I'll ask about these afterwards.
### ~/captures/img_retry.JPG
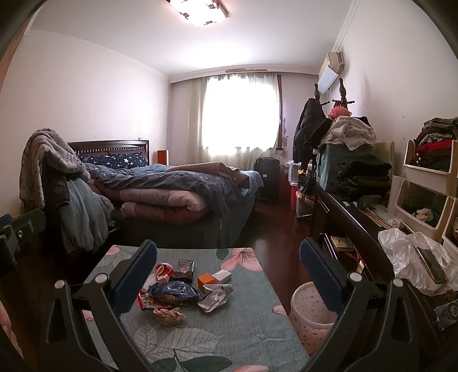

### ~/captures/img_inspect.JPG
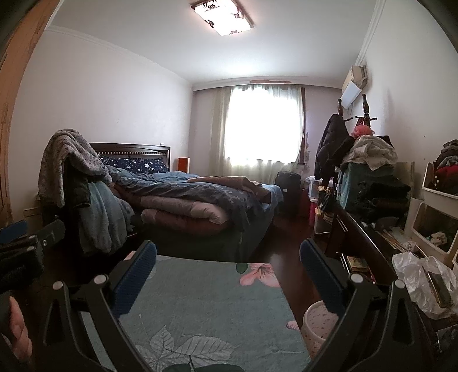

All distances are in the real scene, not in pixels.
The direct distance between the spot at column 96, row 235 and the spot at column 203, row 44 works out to 8.9 feet.
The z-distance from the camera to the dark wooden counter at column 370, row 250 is 1.8 feet.
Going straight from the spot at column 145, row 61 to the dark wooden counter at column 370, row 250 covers 11.8 feet.
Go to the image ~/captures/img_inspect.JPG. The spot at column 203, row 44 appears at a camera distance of 6.6 feet.
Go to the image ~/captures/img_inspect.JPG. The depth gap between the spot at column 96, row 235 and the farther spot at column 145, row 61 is 5.2 feet.
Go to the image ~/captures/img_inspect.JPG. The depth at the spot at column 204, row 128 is 12.1 feet.
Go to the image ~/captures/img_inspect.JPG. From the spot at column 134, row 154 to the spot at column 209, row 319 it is 9.0 feet.
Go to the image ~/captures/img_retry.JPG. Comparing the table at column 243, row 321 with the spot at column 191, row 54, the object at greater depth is the spot at column 191, row 54.
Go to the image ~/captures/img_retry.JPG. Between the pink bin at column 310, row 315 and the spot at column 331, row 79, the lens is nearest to the pink bin at column 310, row 315.
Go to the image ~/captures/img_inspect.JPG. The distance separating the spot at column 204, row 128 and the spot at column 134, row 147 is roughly 5.4 feet.
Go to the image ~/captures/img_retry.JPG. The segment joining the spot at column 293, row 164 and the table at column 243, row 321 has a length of 8.0 feet.
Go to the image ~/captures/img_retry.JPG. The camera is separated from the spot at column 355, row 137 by 3.0 feet.
